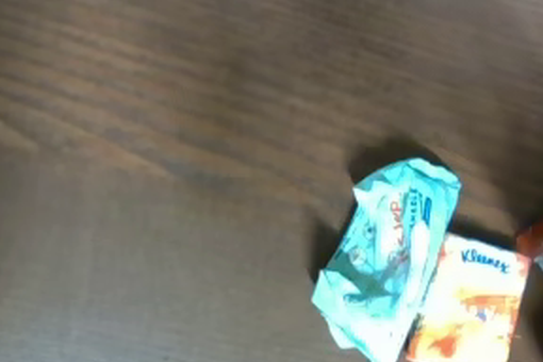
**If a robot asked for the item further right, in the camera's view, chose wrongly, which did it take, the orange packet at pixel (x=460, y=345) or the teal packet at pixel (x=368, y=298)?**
the teal packet

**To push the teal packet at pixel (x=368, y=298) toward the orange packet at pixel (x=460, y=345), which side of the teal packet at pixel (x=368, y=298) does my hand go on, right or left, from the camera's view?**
left

